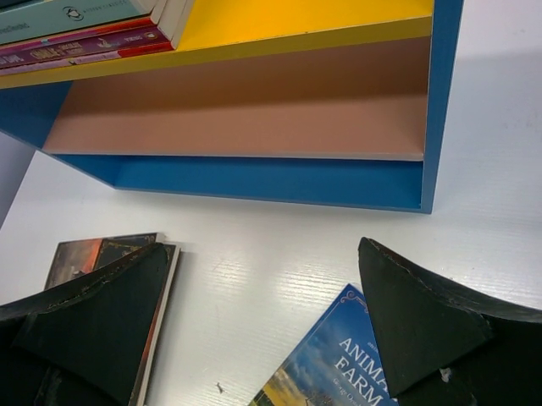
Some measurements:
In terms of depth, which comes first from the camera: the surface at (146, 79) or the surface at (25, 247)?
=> The surface at (146, 79)
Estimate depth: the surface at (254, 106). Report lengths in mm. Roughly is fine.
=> 342 millimeters
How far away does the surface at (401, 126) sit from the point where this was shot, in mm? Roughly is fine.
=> 275 millimeters
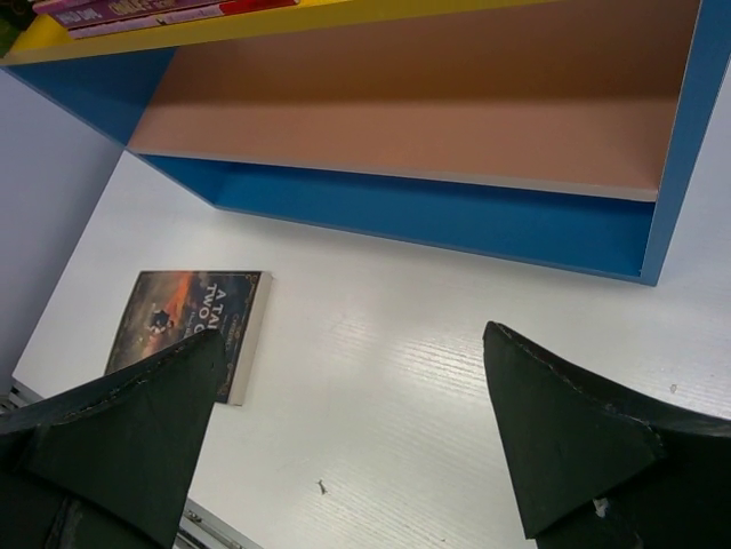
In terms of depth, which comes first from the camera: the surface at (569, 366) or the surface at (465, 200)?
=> The surface at (569, 366)
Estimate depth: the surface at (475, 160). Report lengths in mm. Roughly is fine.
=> 279 millimeters
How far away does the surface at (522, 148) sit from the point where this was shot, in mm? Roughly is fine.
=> 267 millimeters
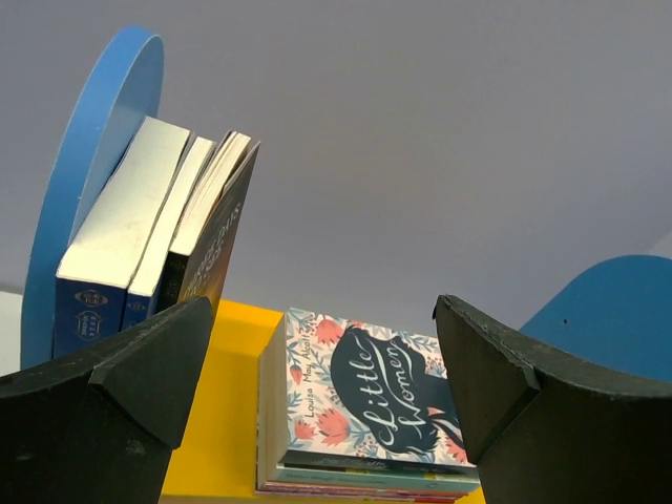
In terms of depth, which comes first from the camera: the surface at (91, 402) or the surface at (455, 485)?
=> The surface at (91, 402)
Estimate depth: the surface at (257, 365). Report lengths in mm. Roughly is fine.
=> 407 millimeters
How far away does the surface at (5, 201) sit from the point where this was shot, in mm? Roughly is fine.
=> 531 millimeters
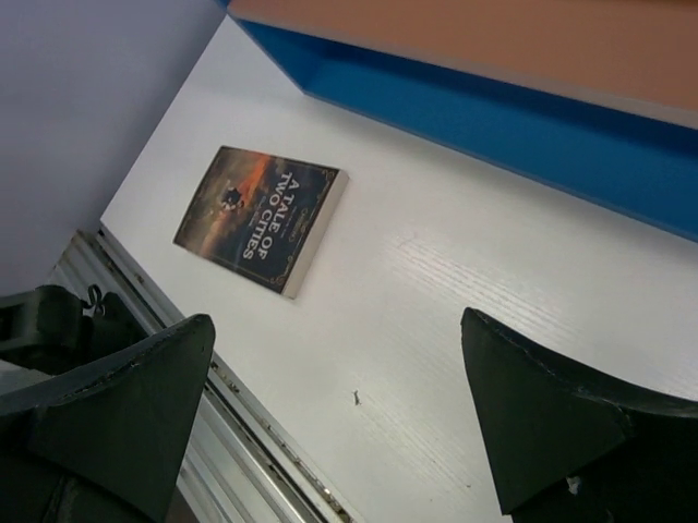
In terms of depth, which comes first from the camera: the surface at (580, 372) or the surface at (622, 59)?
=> The surface at (580, 372)
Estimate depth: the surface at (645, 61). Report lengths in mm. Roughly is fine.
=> 203 millimeters
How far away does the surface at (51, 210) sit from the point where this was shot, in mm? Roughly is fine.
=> 688 millimeters
